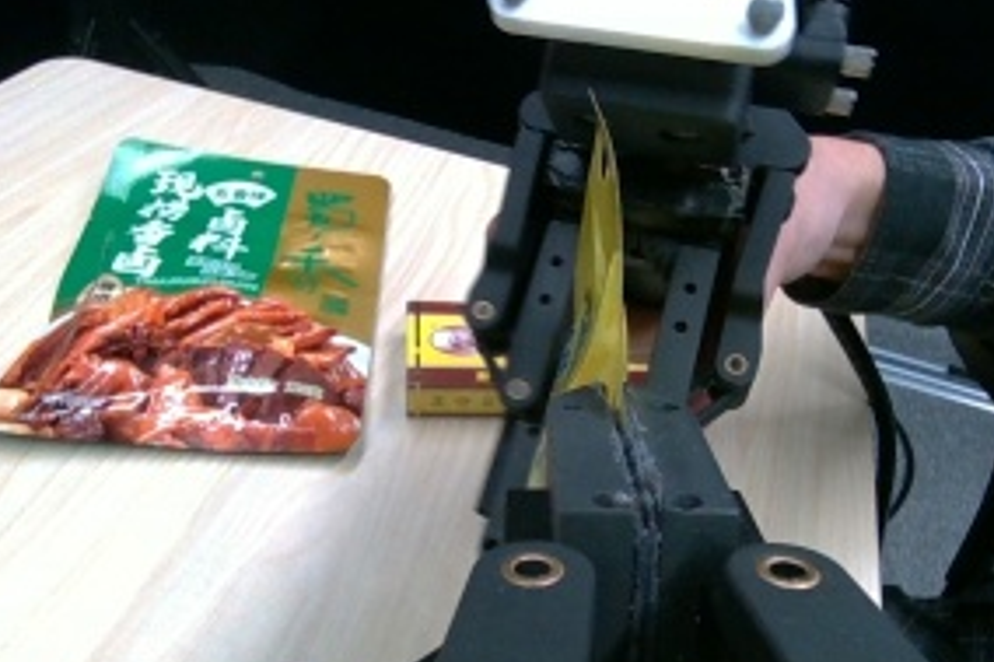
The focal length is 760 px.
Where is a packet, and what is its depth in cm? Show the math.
Position in the image: (204, 345)
Endpoints: (60, 285), (373, 324)
Size in pixels = sqrt((373 - 60)**2 + (324 - 285)**2) = 315 px
True size ~ 15.7 cm
Distance from the camera = focal length * true size / size in pixels = 760 * 15.7 / 315 = 37.9 cm
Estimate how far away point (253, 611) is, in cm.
28.8
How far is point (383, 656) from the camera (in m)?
0.28
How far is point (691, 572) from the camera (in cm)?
8.1
